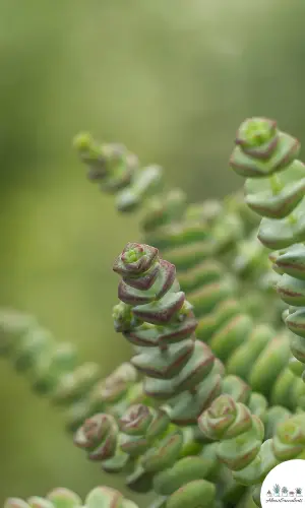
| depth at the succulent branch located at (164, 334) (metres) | 0.215 |
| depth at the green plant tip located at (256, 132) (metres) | 0.196 |
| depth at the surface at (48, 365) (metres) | 0.295 |
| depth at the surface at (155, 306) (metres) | 0.209 |
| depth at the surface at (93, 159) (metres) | 0.281 |
